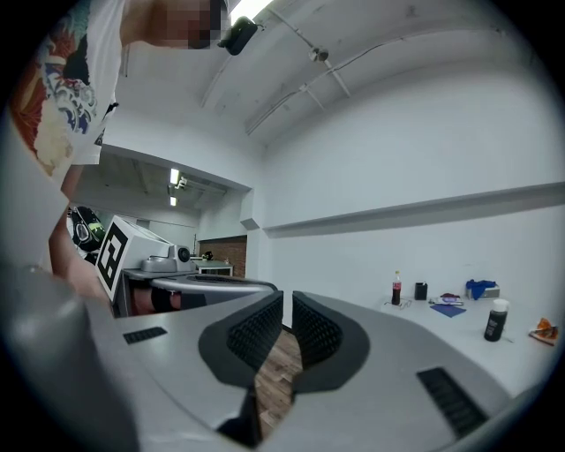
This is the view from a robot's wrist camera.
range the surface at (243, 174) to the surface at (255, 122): 3 feet.
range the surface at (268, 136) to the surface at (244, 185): 4 feet.
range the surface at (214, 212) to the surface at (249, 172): 10 feet.
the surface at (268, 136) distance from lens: 7 feet.
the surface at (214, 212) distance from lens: 15 feet.
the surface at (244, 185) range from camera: 7 feet.
